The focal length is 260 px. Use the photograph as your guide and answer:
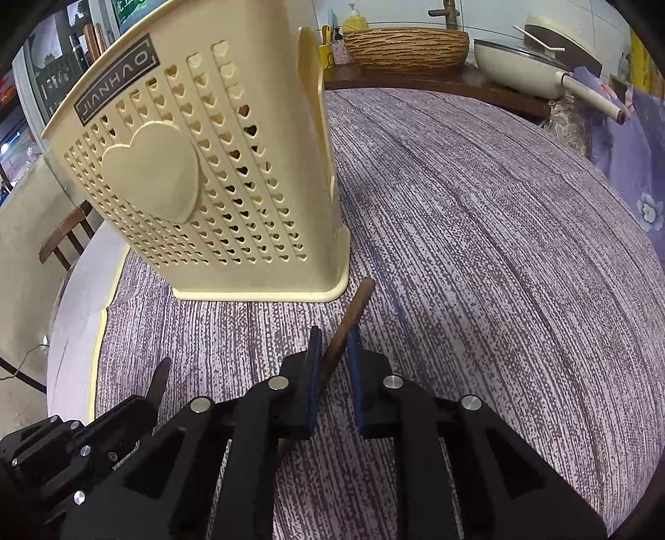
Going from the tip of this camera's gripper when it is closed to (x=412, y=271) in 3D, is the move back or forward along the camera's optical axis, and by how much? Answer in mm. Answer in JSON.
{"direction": "forward", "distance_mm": 21}

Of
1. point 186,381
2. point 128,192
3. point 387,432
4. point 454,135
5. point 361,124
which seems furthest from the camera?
point 361,124

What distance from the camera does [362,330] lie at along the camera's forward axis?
5.21 inches

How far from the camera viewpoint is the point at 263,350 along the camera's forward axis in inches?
5.26

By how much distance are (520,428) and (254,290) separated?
0.169 meters

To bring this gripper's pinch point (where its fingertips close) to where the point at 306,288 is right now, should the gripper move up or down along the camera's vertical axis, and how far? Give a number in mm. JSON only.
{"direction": "up", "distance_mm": 25}

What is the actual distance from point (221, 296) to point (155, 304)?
7.1 centimetres

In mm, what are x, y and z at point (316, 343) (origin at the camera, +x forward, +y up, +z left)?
(106, -32, 7)

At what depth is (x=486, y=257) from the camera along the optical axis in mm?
144

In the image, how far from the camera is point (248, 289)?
0.149m

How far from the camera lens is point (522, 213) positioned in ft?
0.534

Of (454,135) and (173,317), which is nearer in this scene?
(173,317)

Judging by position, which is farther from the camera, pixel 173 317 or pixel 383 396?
pixel 173 317

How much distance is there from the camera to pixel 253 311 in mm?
151

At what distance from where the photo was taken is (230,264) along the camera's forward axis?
0.129m

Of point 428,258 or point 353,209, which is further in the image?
point 353,209

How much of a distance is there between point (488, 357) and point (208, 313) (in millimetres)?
170

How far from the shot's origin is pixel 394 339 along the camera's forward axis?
0.415ft

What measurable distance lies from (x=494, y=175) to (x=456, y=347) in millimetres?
176

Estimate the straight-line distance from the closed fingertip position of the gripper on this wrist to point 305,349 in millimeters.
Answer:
17

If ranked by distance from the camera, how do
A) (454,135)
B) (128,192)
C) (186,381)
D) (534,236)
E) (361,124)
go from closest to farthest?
(128,192), (186,381), (534,236), (454,135), (361,124)

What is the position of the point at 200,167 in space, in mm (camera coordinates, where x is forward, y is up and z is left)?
(78, 36, 48)

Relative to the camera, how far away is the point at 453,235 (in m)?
0.161

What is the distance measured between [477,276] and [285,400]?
12.9 cm

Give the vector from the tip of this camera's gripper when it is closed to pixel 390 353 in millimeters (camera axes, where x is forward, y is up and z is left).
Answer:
(-7, -7, -28)

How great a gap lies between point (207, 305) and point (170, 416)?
0.081 meters

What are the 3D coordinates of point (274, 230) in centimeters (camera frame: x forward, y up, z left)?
(10.7, 1.6, 2.5)
